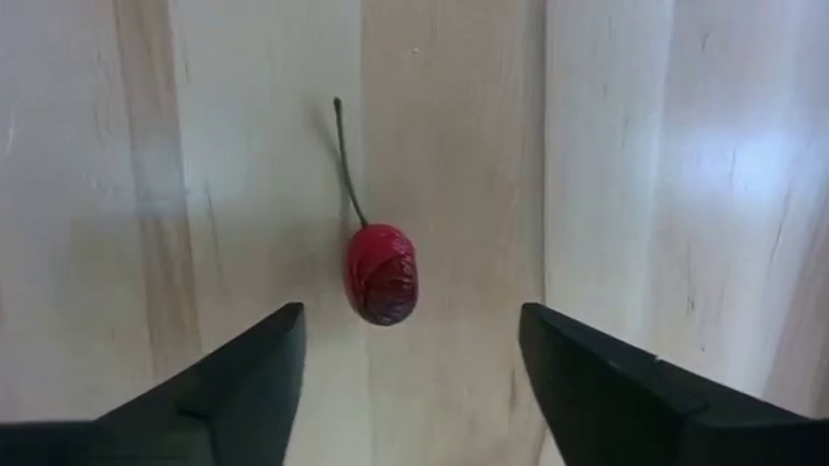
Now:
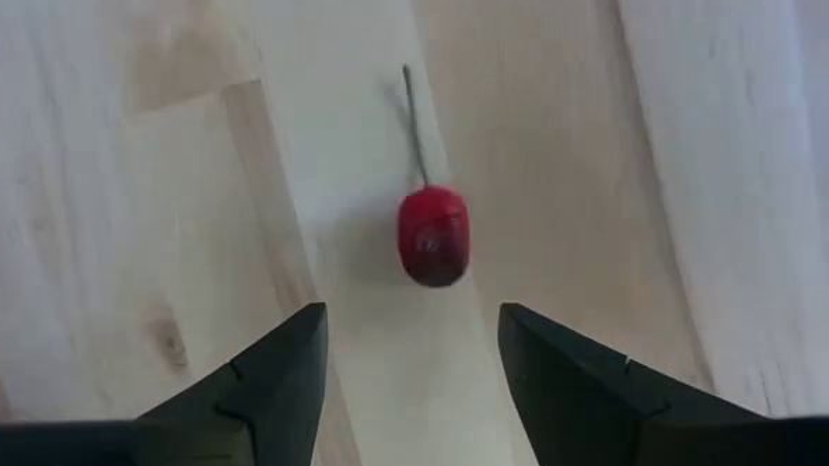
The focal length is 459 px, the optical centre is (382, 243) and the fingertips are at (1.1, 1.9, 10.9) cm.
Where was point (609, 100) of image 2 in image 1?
[522, 108]
